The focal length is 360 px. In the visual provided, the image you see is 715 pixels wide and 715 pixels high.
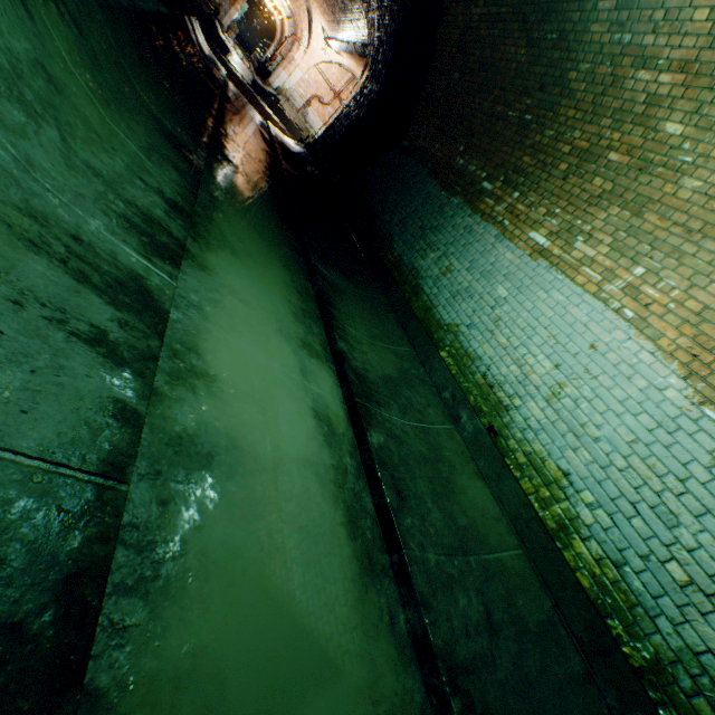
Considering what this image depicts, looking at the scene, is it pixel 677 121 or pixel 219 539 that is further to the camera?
pixel 677 121

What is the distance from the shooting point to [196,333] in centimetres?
211

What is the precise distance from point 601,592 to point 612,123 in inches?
190

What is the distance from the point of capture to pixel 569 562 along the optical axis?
112 inches

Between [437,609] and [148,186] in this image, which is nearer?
[437,609]

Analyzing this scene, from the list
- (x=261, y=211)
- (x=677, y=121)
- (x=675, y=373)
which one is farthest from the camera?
(x=261, y=211)

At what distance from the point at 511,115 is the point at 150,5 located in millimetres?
5518

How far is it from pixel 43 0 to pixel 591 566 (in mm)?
5250

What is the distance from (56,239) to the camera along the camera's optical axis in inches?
58.1

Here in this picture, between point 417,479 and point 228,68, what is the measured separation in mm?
25816

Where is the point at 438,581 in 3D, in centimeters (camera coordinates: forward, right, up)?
(226, 51, -141)

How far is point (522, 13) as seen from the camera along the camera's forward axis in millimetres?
5324

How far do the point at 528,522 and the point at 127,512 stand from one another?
9.92 ft

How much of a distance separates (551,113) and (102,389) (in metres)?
6.21

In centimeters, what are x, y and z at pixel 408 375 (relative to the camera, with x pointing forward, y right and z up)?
(420, 60, -22)

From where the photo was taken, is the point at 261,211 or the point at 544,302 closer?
the point at 544,302

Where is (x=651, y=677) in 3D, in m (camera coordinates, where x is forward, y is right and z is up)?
(2.31, 1.90, -2.07)

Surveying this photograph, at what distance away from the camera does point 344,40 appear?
17.1 m

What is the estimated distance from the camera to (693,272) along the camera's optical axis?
318 cm

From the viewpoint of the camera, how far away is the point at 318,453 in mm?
2352

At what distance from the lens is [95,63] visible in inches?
102

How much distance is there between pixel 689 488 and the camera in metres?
2.60

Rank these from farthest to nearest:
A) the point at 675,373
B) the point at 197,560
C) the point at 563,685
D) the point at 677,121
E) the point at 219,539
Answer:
the point at 677,121, the point at 675,373, the point at 563,685, the point at 219,539, the point at 197,560
